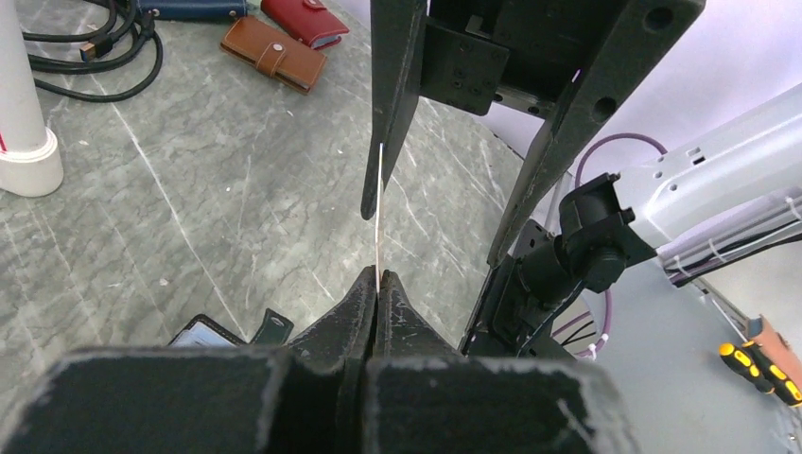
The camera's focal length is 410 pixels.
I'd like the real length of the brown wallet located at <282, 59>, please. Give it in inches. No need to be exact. 4 inches
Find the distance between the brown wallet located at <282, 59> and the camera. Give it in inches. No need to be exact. 18 inches
